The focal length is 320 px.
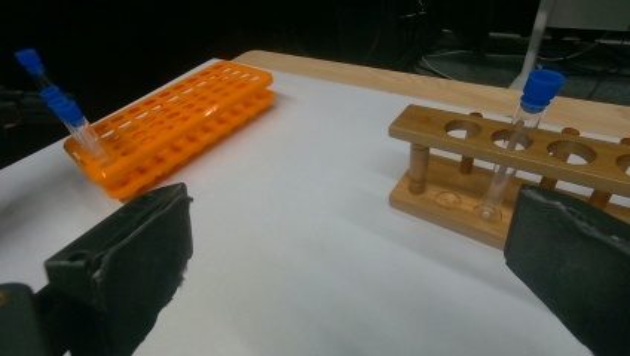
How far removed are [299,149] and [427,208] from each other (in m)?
0.167

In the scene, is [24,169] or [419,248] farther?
[24,169]

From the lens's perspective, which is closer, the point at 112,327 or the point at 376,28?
the point at 112,327

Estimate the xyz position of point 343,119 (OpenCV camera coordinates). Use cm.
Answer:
(3.7, -7.3, 40.3)

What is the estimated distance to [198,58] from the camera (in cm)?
129.8

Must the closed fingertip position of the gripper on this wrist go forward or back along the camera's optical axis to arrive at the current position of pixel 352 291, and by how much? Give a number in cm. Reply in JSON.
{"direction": "forward", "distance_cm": 12.0}

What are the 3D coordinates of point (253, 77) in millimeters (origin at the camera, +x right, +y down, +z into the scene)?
(-82, -135, 436)

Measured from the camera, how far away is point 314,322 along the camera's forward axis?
0.727 feet

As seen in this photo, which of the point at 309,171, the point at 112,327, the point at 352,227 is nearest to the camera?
the point at 112,327

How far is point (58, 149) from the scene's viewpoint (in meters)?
0.478

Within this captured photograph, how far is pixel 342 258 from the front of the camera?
0.255 meters

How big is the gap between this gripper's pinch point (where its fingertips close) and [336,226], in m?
0.172

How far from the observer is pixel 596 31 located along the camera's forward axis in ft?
5.300

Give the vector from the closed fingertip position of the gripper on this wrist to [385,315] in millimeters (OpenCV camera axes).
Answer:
(39, 86, 104)

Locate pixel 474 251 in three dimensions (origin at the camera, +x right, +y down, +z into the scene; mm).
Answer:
(119, 55, 240)

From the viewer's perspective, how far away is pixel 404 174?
0.952ft

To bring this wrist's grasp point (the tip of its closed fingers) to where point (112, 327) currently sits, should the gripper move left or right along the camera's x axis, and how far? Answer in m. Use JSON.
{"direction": "left", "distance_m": 0.045}

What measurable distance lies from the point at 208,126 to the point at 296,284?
24.6 centimetres

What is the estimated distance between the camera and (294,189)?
324 mm

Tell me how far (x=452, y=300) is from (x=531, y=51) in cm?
162.2

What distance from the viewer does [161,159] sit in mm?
367

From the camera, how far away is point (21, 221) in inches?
14.22

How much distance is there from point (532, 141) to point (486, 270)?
0.095 m

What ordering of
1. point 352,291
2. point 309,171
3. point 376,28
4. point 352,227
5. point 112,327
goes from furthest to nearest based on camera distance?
point 376,28, point 309,171, point 352,227, point 352,291, point 112,327

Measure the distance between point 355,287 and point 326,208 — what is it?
0.083 m

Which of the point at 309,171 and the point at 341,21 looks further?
the point at 341,21

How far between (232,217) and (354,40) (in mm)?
1463
